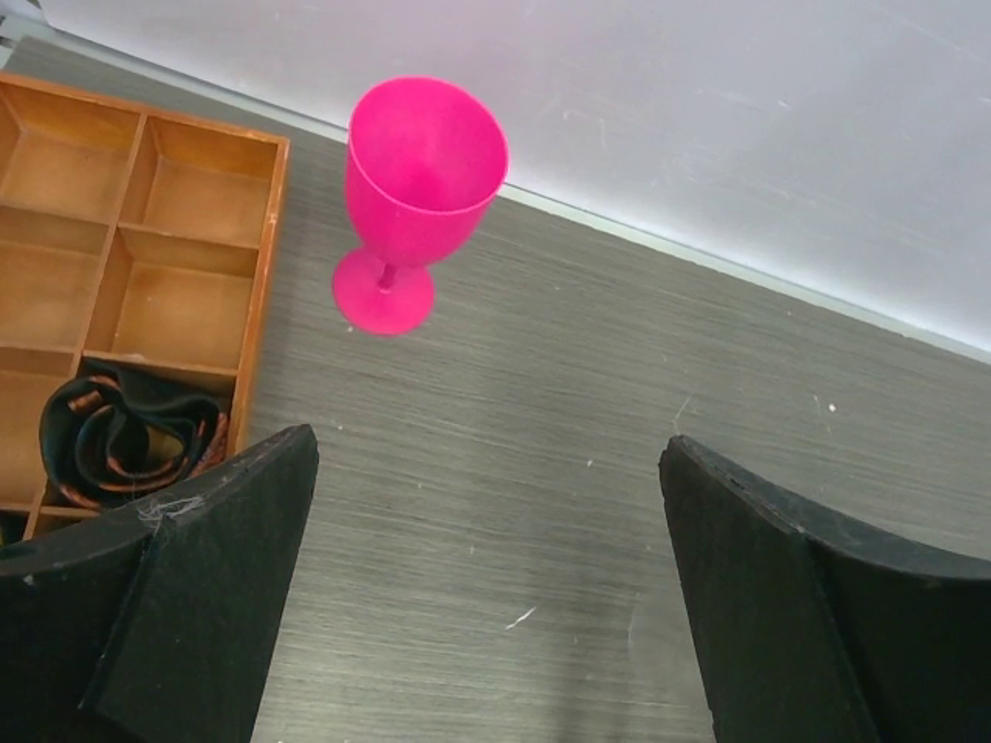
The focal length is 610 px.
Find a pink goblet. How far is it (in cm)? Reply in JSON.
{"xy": [428, 150], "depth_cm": 35.9}
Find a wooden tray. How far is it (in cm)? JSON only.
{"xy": [143, 209], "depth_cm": 40.1}
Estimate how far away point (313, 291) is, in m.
0.434
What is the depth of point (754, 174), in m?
0.490
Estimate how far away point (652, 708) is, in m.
0.413
